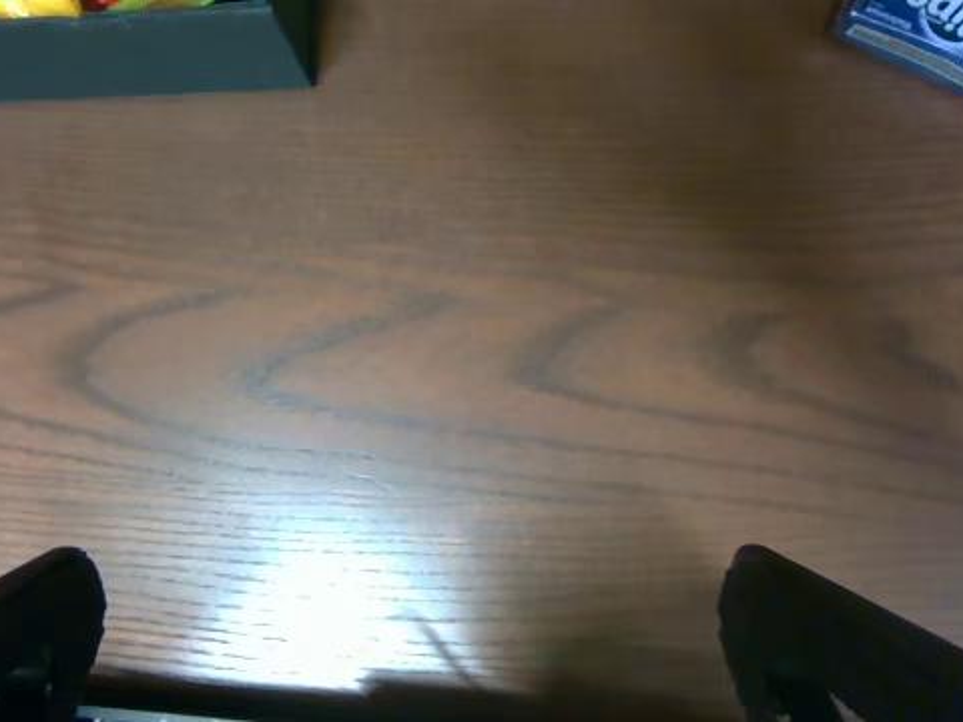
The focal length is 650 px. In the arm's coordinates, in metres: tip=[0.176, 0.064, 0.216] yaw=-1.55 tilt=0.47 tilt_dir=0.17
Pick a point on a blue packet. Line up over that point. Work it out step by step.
Blue packet: pixel (961, 41)
Where the gripper would land: (438, 446)
Gap right in the image ≈ 0.229 m
Gap up in the image ≈ 0.183 m
Image right, in the arm's axes = (cos(yaw), sin(yaw)) = (cos(-1.55), sin(-1.55)) = (0.021, -1.000)
Image up, in the arm's axes = (-sin(yaw), cos(yaw)) = (1.000, 0.021)
Move = gap right * image right + gap up * image up = 0.229 * (0.021, -1.000) + 0.183 * (1.000, 0.021) = (0.188, -0.225) m
Goal = tip + move = (0.176, 0.064) + (0.188, -0.225) = (0.364, -0.161) m
Length of the move = sqrt(0.188^2 + (-0.225)^2) = 0.293 m
Lined up already (within 0.02 m)? 0.293 >= 0.02, so no
